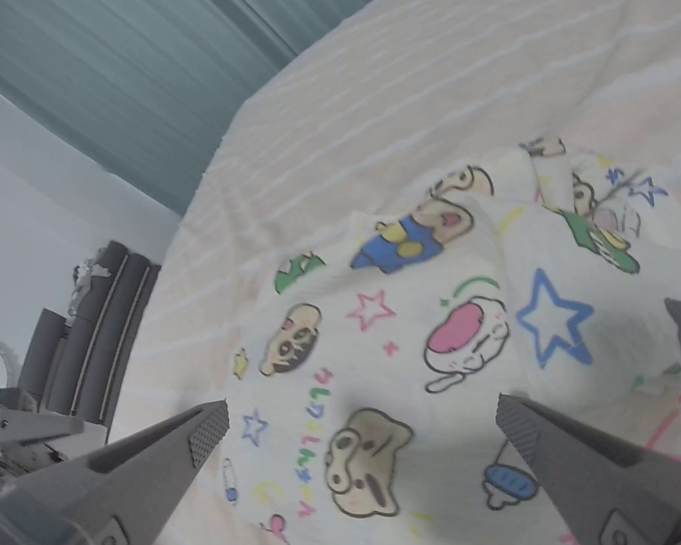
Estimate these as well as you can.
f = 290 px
(1) distance camera the spot at pixel x=463, y=375
No need to be exact.
Solution: 11 centimetres.
(2) Determine the distance from the spot at pixel x=390, y=56 to the spot at pixel x=103, y=244. No need to be exact.
Solution: 222 centimetres.
(3) Estimate depth: the spot at pixel x=390, y=56. No need to be exact.
Solution: 40 centimetres.
(4) I want to know how far the spot at pixel x=602, y=200 is from the camera. No need to be exact.
Solution: 11 centimetres.
(5) how far away is the spot at pixel x=172, y=169 from the camera in this shot
No need to be exact.
Solution: 182 centimetres.
(6) What's nearer the camera in this picture, the spot at pixel x=103, y=244 or the spot at pixel x=450, y=82?
Solution: The spot at pixel x=450, y=82.
(7) Estimate the camera's range to the spot at pixel x=218, y=186. No need to be exact.
Solution: 65 centimetres.
(8) If you stretched a string from the spot at pixel x=450, y=82 straight to the spot at pixel x=602, y=200, how long would it be? No need to be exact.
Solution: 23 centimetres.
